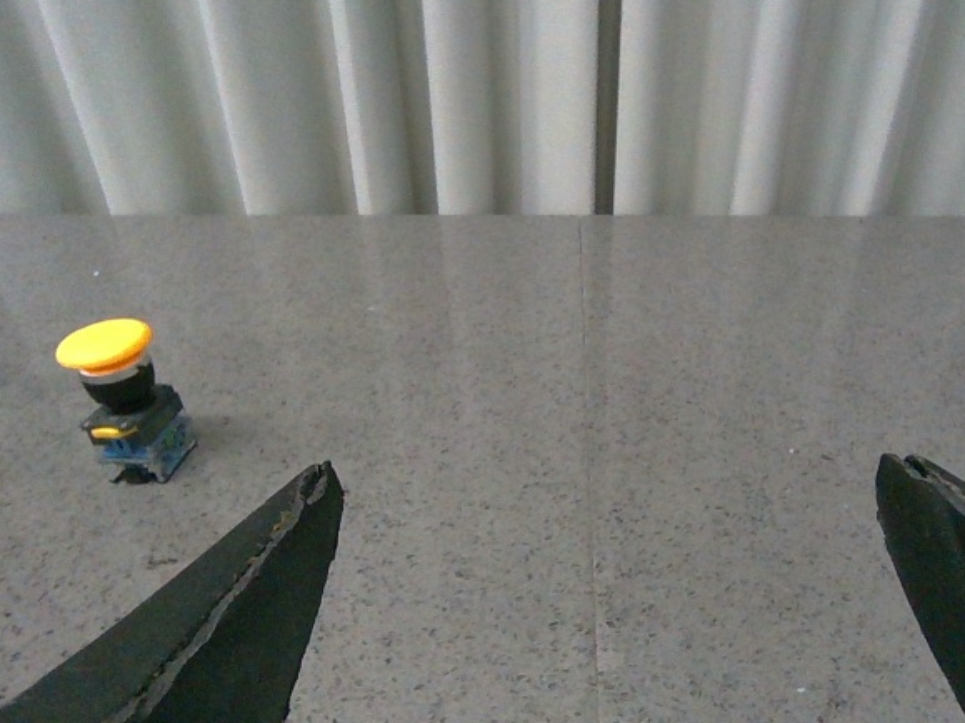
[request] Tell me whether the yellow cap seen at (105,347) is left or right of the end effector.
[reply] Left, no doubt.
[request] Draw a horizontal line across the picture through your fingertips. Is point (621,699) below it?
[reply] Yes.
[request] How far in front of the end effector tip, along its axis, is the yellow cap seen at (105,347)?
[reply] 178 millimeters in the pointing direction.
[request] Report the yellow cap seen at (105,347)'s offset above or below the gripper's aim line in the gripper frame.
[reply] The gripper should go 86 millimeters down.
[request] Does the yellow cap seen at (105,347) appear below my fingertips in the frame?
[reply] No.
